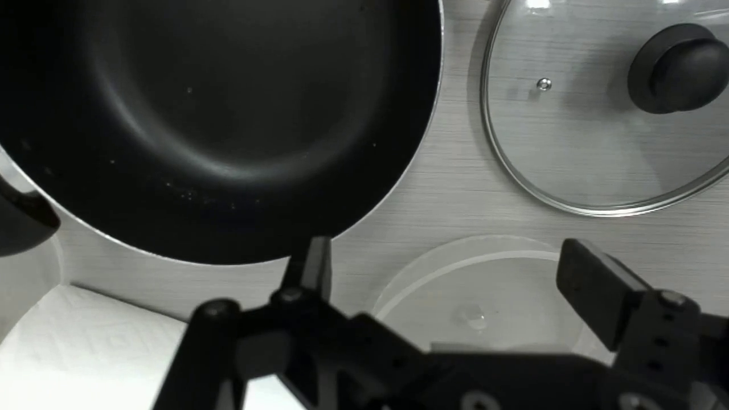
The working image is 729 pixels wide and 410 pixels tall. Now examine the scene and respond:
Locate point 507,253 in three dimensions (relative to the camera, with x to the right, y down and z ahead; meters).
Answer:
(0.119, 0.040, 0.353)

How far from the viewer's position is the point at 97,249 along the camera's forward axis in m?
0.38

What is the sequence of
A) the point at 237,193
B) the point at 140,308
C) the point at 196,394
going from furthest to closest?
the point at 140,308 → the point at 237,193 → the point at 196,394

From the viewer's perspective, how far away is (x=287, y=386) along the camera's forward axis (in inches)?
4.55

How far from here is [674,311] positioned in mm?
112

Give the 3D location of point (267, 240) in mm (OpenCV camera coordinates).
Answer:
(-69, 24, 293)

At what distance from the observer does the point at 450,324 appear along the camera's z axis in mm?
415

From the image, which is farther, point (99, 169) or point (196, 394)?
point (99, 169)

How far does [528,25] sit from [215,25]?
0.22 metres

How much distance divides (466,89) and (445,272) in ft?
0.48

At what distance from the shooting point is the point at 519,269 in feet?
1.24

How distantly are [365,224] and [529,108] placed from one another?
16.2 cm

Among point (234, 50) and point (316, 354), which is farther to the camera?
point (234, 50)

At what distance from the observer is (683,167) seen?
35.1 cm

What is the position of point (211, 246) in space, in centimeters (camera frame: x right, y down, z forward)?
(-10.4, 2.8, 28.3)

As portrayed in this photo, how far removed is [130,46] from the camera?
300mm

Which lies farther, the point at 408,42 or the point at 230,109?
the point at 230,109

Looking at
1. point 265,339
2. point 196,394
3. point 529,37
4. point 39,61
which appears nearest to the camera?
point 196,394

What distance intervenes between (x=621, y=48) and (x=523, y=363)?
0.30 metres

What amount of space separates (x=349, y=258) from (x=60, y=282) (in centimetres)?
26.9

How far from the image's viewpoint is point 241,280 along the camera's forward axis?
395mm

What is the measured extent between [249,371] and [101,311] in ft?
1.06

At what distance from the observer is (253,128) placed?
32.7 centimetres
